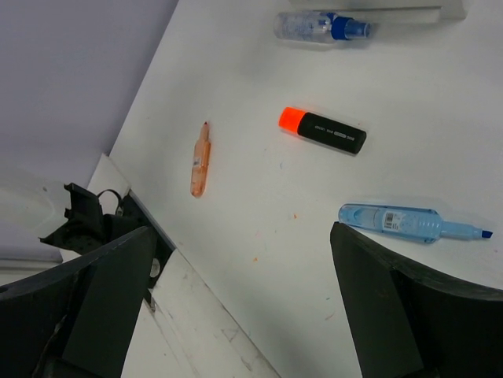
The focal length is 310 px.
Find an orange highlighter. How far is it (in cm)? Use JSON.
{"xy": [203, 146], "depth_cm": 45.7}
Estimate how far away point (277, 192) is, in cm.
36.2
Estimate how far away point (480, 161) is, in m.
0.239
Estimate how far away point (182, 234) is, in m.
0.462
